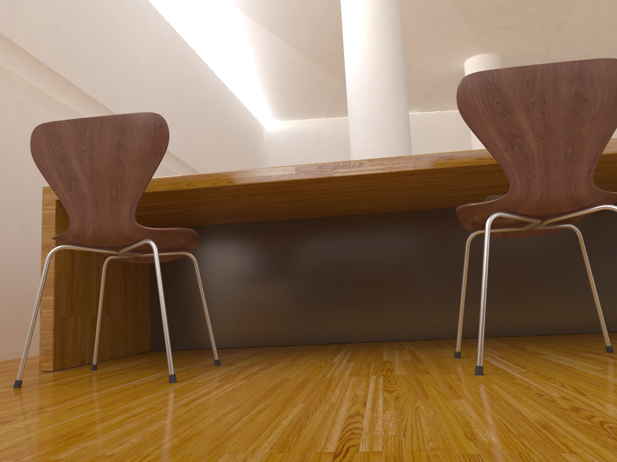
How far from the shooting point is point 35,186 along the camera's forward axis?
2.60 metres

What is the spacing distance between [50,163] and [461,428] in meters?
1.23

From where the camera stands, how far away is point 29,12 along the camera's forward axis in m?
2.65

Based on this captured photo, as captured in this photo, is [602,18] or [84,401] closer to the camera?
[84,401]

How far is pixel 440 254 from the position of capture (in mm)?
2288

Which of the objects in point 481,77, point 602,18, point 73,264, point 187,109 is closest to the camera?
point 481,77

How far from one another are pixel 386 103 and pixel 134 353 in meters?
2.29

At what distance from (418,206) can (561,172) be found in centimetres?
103

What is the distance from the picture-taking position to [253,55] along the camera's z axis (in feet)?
20.1

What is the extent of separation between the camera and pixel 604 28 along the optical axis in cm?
582

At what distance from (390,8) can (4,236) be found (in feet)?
9.26

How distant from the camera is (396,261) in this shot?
2311 mm

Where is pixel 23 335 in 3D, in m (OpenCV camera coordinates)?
(-1.30, 0.48, 2.44)

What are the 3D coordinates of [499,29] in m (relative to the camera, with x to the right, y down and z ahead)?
(2.06, -2.17, 5.75)

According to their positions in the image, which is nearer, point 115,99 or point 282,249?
point 282,249

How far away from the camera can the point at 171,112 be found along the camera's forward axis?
175 inches

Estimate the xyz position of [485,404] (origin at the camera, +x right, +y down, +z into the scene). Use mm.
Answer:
(276, 272, 835)

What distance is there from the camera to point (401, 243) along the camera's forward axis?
2318 mm

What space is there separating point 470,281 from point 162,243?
4.42 feet

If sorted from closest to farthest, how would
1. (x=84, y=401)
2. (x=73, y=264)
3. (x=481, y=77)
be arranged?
(x=84, y=401)
(x=481, y=77)
(x=73, y=264)

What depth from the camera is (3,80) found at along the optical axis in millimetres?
2751

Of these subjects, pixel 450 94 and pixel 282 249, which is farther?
pixel 450 94

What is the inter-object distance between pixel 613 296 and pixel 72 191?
6.71 ft
